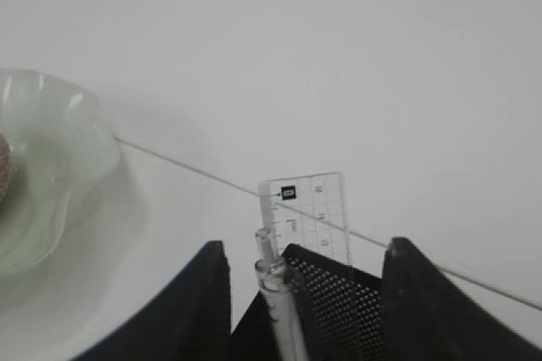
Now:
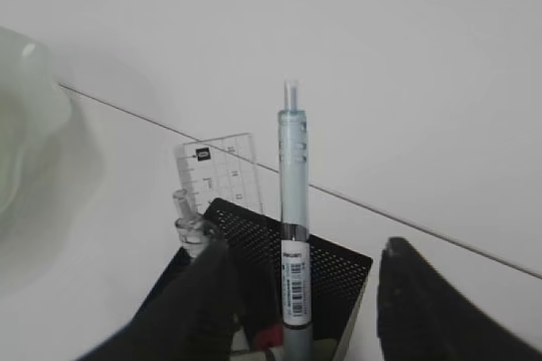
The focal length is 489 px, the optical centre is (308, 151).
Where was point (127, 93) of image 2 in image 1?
[172, 143]
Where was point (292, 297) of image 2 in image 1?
out of view
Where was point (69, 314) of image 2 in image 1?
out of view
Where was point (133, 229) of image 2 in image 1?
hidden
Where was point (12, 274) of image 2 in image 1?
[45, 335]
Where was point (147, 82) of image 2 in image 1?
[193, 132]
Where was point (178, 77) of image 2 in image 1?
[224, 127]
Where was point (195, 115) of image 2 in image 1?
[242, 165]
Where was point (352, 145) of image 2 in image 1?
[412, 199]
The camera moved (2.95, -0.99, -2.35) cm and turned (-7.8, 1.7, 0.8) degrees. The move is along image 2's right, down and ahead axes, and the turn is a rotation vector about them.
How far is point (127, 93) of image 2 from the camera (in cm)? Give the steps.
Match in image 1: (172, 143)
Lens distortion: small
Without the rotation = (172, 143) rotated by (7.8, -1.7, -0.8) degrees = (154, 78)
Parallax in x = 154 - 127 = 27 px
Pixels from centre = 154 - 308 = -154 px
Depth = (focal length · move right - pixels from centre · move ahead) / parallax = (489 · 2.95 - (-154) · (-2.35)) / 27 = (1442.55 - 361.9) / 27 = 1080.65 / 27 = 40.0 cm
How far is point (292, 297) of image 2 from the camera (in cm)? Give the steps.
Match in image 1: out of view, so can't triangulate
Depth by eye ≈ 18.9 cm
